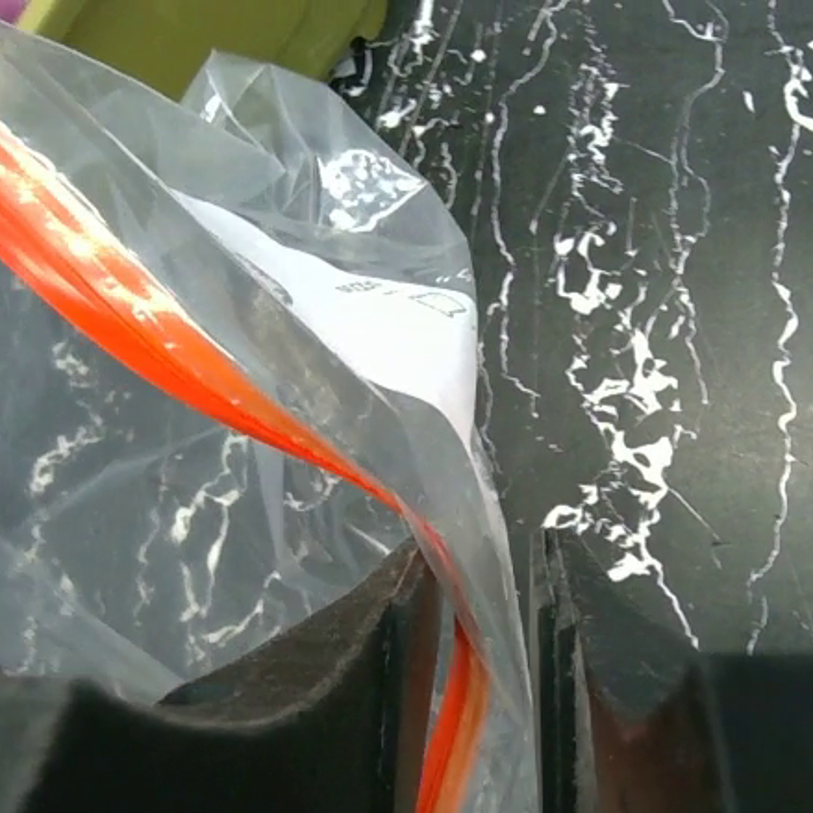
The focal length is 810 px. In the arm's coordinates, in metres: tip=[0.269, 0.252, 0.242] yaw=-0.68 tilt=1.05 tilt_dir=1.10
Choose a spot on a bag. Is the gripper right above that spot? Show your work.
Bag: at (115, 436)
Going straight down, the gripper lands at: (671, 552)
Offset right in the picture ≈ -0.308 m
Offset up in the picture ≈ 0.067 m
Picture right, in the arm's axes = (cos(yaw), sin(yaw)) = (cos(-0.68), sin(-0.68)) = (0.778, -0.629)
Picture up, in the arm's axes = (-sin(yaw), cos(yaw)) = (0.629, 0.778)
Move = offset right × picture right + offset up × picture up = -0.308 × (0.778, -0.629) + 0.067 × (0.629, 0.778) = (-0.197, 0.246) m
Target = tip + move = (0.269, 0.252) + (-0.197, 0.246) = (0.072, 0.498) m
Distance to move = √((-0.197)² + 0.246²) = 0.315 m
Lined up (within 0.02 m)? 0.315 ≥ 0.02, so no
